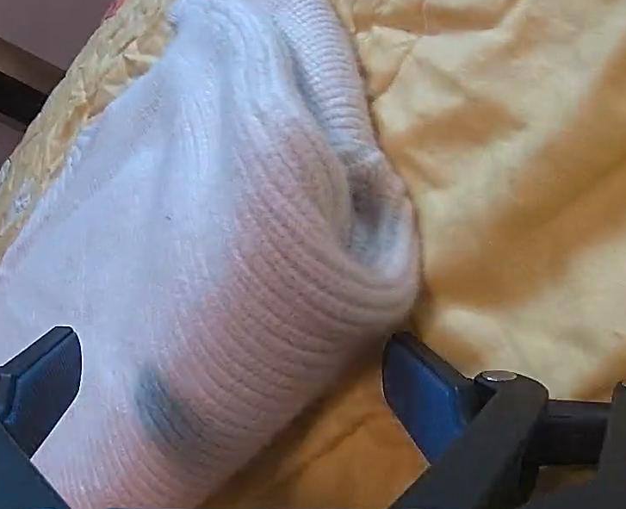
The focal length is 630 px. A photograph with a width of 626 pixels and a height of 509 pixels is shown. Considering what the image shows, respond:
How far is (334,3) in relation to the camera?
24.8 cm

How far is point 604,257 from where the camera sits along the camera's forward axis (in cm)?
12.2

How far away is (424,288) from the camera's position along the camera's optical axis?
0.508 ft

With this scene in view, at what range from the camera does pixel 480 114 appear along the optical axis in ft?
0.521

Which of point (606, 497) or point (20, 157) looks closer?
point (606, 497)

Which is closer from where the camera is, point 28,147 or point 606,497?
point 606,497

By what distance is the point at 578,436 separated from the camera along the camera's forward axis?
0.087 meters

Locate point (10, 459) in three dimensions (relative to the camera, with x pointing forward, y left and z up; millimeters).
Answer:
(66, 34, -25)

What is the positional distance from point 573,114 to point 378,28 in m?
0.103

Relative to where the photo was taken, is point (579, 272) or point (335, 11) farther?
point (335, 11)

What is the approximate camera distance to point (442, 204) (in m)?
0.161

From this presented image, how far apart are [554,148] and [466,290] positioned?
0.125 feet

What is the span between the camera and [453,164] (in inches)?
6.42

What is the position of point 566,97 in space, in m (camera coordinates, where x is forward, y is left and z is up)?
(0.132, -0.057, 0.033)

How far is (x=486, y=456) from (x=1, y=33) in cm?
151.0

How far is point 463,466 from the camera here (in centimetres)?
7.3

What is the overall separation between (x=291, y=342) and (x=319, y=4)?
148mm

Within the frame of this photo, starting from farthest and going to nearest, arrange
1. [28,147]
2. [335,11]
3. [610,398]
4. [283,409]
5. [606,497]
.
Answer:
1. [28,147]
2. [335,11]
3. [283,409]
4. [610,398]
5. [606,497]

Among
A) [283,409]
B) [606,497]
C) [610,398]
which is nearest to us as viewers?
[606,497]

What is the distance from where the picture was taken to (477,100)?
0.162 meters

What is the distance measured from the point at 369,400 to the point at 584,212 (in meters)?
0.064

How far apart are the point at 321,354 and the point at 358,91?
0.094 meters

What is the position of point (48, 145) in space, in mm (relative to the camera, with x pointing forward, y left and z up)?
(555, 245, 99)
